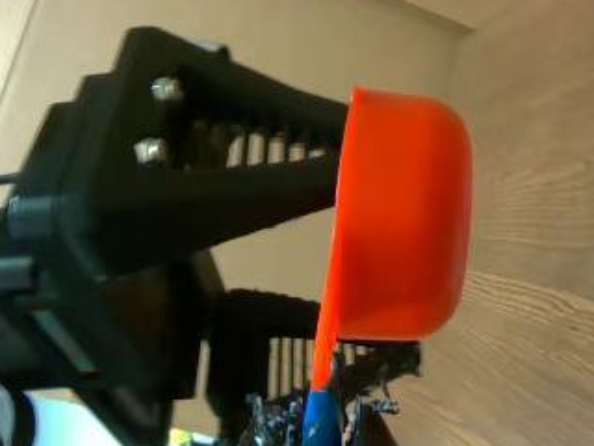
Question: Could you check which is nearer to the camera, the spot at <500, 409> or the spot at <409, 357>?
Answer: The spot at <409, 357>

Question: Compute the norm of the vector from the spot at <409, 357> to the spot at <593, 285>. (Unit: inches) No need to be exact.
Answer: Approx. 13 in

Question: Checking: how far is the spot at <301, 121> from the spot at <154, 422>? (Unit: inches) No need to be exact.
Answer: Approx. 4 in

Question: Under 40 in from the camera, the spot at <593, 285>?
Answer: Yes

Question: Give me the depth of the spot at <492, 210>. (Unit: inches) No need to be exact.
Answer: Approx. 27 in

Question: Which is nearest the camera out of the spot at <154, 422> and the spot at <387, 257>?
Answer: The spot at <387, 257>

Question: At what distance from the camera does the spot at <301, 121> appear? (Unit: inches) No need to be exact.
Answer: Approx. 6 in

